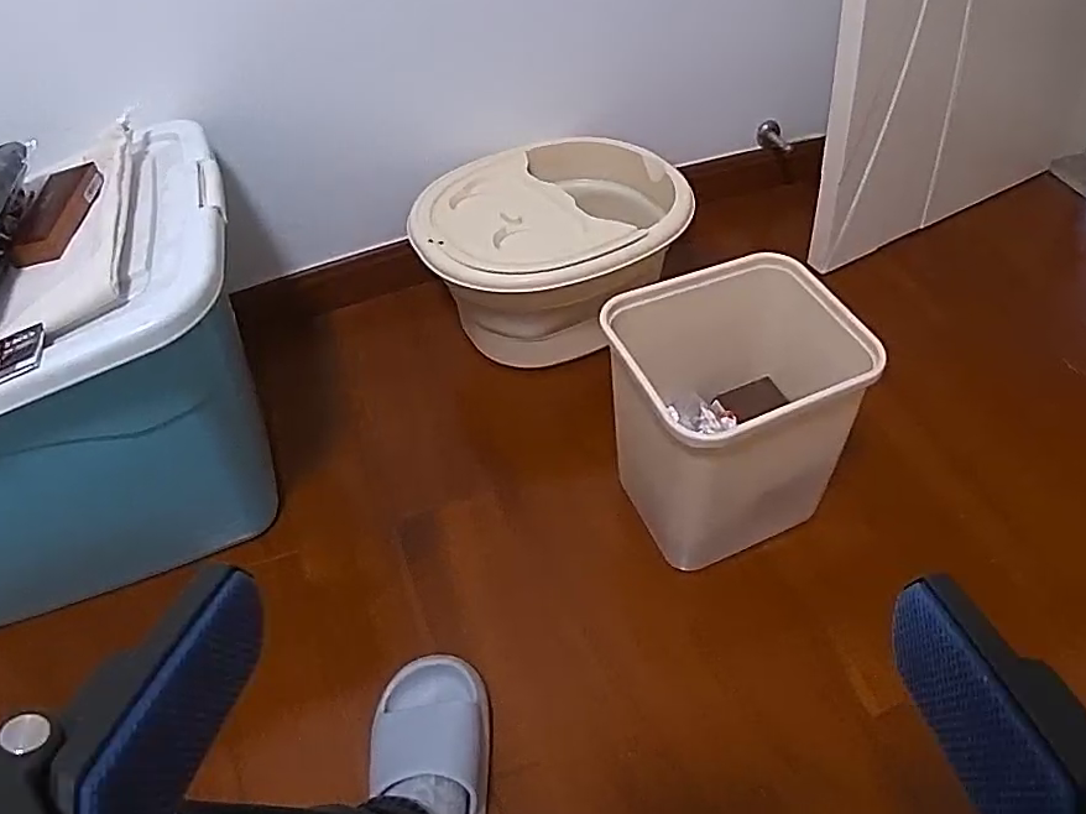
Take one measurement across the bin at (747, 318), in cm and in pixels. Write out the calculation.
Actual span ≈ 30.2 cm
Edges: (708, 269), (787, 528)
Span in pixels = √((787 − 708)² + (528 − 269)²) = 271 px
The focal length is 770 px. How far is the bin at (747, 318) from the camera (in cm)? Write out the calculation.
Distance = focal length × actual span ÷ span in pixels = 770 × 30.2 ÷ 271 = 85.8 cm
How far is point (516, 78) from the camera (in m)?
1.062
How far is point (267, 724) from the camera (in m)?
0.699
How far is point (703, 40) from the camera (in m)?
1.134
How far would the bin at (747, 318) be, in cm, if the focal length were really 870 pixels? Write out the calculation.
Distance = focal length × actual span ÷ span in pixels = 870 × 30.2 ÷ 271 = 97.0 cm
